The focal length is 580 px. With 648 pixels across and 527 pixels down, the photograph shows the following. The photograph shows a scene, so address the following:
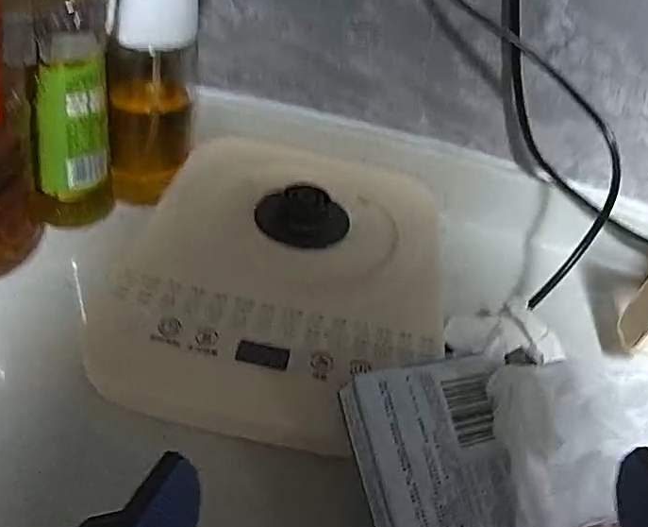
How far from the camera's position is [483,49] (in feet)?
1.182

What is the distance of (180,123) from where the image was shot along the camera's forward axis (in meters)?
0.359

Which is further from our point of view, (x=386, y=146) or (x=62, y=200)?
(x=386, y=146)

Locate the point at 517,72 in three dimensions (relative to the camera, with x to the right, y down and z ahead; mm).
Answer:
(125, -129, 356)

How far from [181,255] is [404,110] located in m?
0.192

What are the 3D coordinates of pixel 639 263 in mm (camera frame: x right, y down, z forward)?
(253, -3, 421)

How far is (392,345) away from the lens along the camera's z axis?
27.7 centimetres

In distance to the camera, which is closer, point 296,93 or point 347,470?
point 347,470

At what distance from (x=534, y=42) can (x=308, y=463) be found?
0.297 metres

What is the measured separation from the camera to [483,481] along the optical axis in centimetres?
20.8

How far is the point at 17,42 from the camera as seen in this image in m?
0.249

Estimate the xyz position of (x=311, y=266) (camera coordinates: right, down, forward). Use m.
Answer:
(-0.007, 0.002, 0.312)

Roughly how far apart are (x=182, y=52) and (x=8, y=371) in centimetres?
20.4

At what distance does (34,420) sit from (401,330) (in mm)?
184

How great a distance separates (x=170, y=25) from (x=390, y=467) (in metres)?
0.263

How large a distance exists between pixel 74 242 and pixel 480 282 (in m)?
0.260

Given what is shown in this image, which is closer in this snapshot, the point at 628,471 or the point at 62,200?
the point at 628,471

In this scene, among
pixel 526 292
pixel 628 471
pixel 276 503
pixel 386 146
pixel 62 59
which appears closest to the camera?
pixel 628 471

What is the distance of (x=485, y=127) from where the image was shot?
1.295 ft

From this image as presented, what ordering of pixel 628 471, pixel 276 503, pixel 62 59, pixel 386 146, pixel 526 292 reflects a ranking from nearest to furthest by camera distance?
pixel 628 471, pixel 276 503, pixel 62 59, pixel 526 292, pixel 386 146

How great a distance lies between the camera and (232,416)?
235mm

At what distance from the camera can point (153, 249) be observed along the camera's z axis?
299mm

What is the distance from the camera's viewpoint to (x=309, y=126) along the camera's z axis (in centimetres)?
40.5
